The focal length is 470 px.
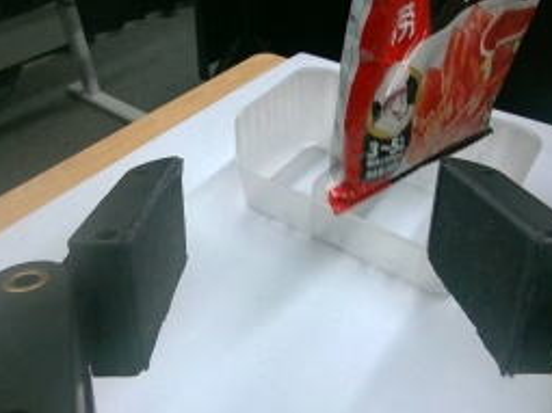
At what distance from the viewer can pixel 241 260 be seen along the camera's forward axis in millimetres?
409

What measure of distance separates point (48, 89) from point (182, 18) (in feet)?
3.264

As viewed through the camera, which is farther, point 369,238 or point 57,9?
point 57,9

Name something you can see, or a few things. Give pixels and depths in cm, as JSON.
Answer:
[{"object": "tray", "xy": [276, 126], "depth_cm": 47.5}]

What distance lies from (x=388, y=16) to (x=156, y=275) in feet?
0.587

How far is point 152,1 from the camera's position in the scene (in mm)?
2621

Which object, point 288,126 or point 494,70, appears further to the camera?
point 288,126

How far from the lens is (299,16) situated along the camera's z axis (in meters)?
1.449

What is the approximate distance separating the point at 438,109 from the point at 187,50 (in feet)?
7.529

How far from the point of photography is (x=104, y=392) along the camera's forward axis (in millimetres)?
318

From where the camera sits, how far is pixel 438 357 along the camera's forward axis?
338 millimetres

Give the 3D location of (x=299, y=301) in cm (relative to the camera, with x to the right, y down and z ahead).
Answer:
(1.9, 7.6, 37.5)

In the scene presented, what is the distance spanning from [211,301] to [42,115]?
1.833m

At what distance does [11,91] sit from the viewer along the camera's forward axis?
2054mm

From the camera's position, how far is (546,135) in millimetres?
555

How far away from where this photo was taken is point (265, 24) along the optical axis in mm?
1569

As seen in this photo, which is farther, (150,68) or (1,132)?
(150,68)

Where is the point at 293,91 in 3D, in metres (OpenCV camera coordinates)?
(0.018, -0.117, 0.479)
